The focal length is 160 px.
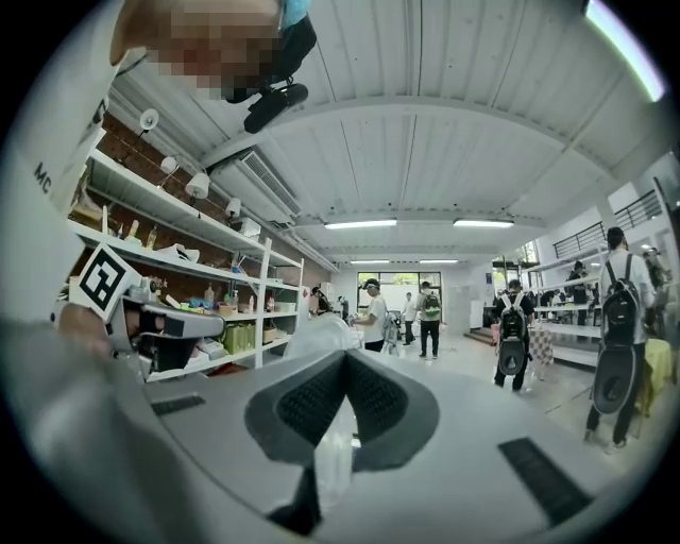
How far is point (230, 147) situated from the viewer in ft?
3.877

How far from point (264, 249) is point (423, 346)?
11.828 ft

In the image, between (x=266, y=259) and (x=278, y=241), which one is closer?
(x=266, y=259)

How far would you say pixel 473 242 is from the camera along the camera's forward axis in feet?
12.259

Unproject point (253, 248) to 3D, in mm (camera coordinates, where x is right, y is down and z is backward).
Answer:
(-1194, -260, -1860)

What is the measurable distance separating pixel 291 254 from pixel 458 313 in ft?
18.592

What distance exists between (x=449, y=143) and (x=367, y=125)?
928 mm

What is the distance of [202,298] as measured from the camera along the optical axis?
59.38 inches

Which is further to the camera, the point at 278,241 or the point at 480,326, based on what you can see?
the point at 480,326

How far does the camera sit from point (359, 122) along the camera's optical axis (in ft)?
4.048

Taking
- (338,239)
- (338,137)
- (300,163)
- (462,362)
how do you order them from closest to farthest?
(338,137)
(300,163)
(462,362)
(338,239)

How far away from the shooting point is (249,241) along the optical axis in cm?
163.7

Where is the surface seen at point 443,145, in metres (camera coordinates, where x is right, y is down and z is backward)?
(1.059, -1.360, -1.343)

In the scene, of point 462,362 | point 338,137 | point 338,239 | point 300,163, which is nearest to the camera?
point 338,137

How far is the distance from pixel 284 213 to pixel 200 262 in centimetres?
140.1

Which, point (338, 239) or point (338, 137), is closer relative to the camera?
point (338, 137)

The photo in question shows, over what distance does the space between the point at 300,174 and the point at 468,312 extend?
249.03 inches

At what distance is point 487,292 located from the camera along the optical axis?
472.6 centimetres

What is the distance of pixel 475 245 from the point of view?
3918 millimetres

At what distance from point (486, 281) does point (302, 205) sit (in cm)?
648.8

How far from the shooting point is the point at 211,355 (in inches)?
42.76

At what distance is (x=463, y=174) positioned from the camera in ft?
5.540

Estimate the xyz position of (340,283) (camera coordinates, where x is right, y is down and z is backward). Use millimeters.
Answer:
(-224, 493, -5346)
